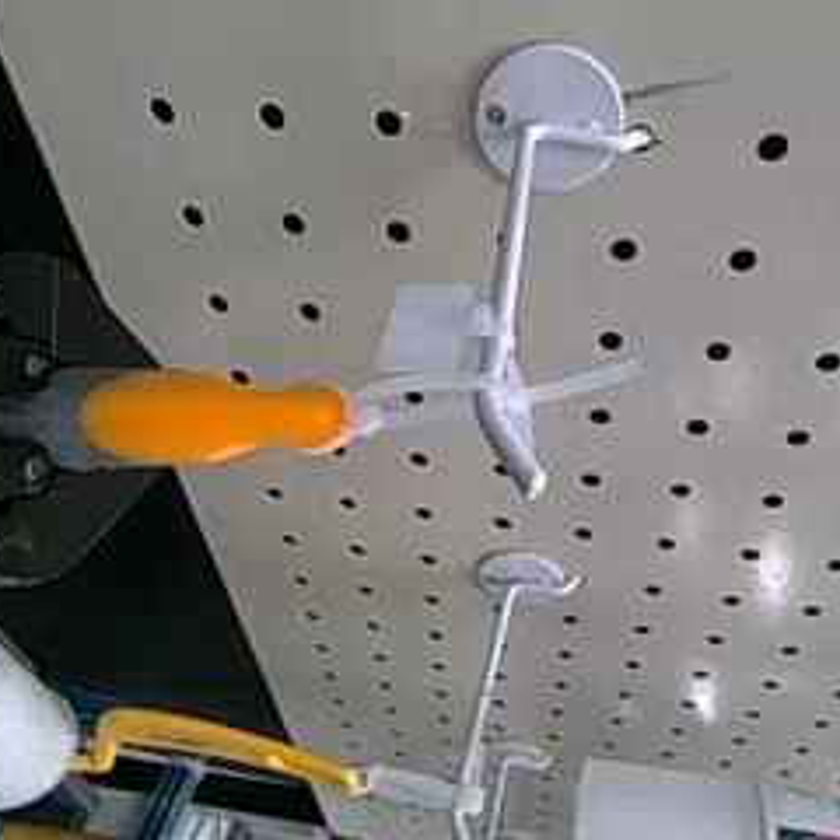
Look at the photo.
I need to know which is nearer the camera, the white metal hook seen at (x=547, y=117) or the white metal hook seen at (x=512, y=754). The white metal hook seen at (x=547, y=117) is the nearer one.
